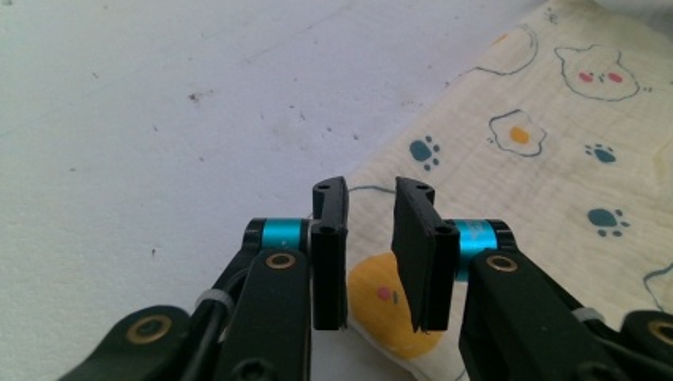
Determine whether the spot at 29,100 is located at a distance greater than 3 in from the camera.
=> yes
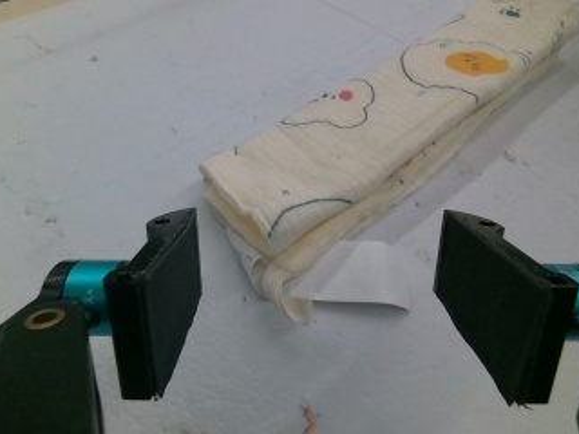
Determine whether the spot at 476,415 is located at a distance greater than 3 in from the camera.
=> yes
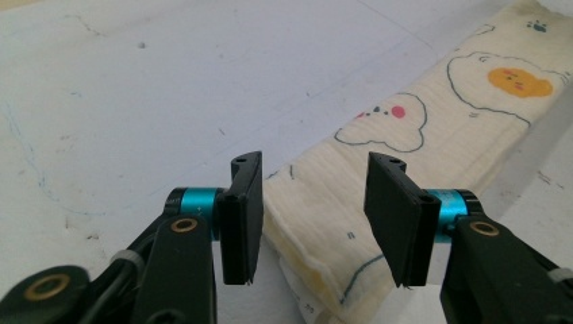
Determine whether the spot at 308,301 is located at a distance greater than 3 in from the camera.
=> yes
